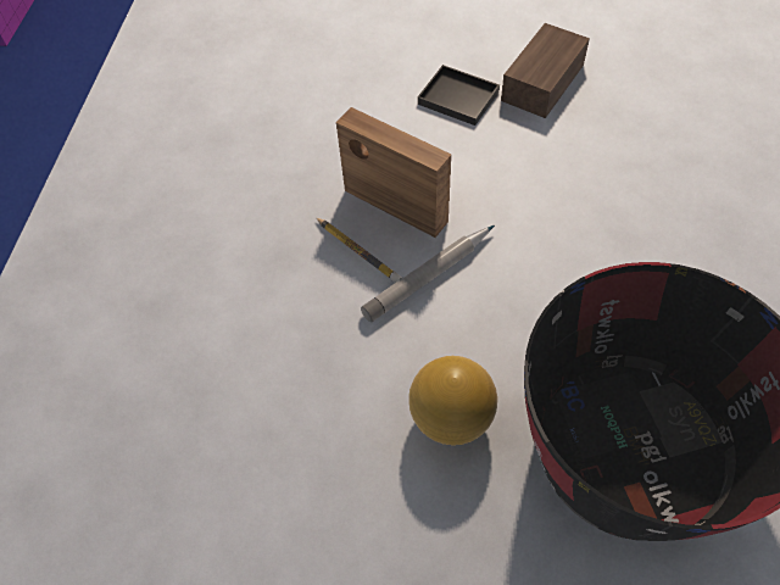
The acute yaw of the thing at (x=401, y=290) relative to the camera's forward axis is 54 degrees.
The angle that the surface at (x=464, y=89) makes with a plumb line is 90 degrees.
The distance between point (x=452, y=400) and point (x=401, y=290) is 5.5 in.
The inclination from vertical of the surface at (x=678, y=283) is 7 degrees.
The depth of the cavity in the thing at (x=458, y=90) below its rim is 0.3 in.
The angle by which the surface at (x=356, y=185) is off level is 90 degrees.
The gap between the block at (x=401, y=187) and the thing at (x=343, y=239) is 1.6 in.
